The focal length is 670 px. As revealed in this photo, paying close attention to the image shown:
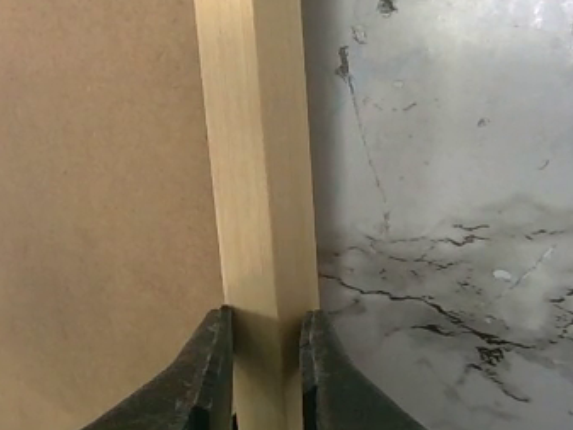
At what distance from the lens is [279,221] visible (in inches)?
5.53

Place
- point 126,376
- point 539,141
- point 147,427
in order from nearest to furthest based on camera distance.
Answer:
point 147,427
point 539,141
point 126,376

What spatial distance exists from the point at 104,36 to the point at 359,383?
0.389 ft

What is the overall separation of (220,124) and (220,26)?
20 millimetres

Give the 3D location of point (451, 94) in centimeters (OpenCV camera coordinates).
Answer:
(3.4, -2.5, 13.9)

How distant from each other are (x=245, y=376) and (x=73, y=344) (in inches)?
3.37

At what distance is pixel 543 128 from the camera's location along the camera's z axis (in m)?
0.128

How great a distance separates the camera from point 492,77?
13.3cm

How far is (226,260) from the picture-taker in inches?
5.87

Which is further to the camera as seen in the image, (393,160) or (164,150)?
(164,150)

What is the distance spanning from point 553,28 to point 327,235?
0.069 meters

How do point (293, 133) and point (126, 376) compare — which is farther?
point (126, 376)

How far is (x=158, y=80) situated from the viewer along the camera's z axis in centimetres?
16.5

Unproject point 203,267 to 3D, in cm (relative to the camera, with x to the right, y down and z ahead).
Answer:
(-2.1, 1.3, 17.0)

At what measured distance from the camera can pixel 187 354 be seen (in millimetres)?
116

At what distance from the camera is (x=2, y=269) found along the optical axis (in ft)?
0.768

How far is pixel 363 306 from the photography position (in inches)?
6.27

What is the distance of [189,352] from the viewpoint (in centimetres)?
11.7

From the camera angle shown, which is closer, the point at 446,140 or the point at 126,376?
the point at 446,140

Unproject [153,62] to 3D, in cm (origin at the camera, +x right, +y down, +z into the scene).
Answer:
(-3.2, -3.7, 16.5)

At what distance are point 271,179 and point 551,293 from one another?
0.061 meters

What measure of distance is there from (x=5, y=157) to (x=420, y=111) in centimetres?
14.0

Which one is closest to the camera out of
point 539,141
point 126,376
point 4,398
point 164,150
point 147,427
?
point 147,427
